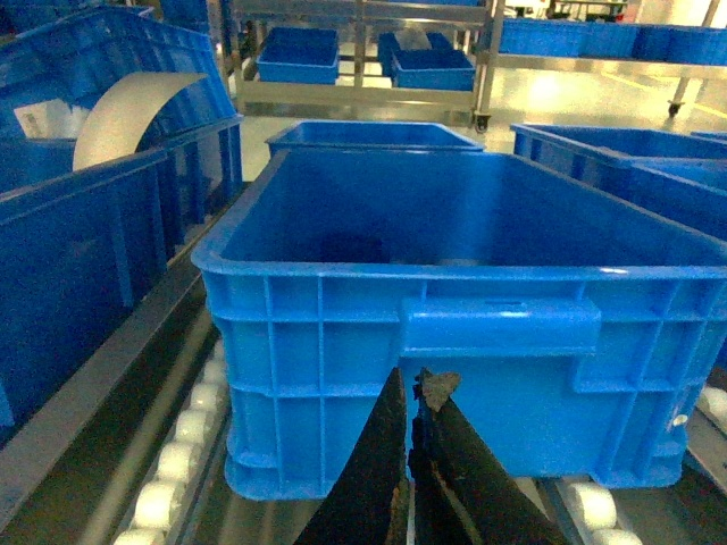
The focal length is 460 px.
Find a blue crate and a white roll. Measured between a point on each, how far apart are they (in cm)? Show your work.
Blue crate: at (584, 334), depth: about 23.7 cm
White roll: at (592, 500), depth: about 30.8 cm
Difference in the image plane: about 12.6 cm
Depth difference = 30.8 - 23.7 = 7.1 cm
Distance = sqrt(difference in the image plane^2 + depth difference^2) = sqrt(12.6^2 + 7.1^2) = 14.5 cm
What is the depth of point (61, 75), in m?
0.585
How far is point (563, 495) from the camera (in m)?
0.321
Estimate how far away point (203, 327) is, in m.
0.540
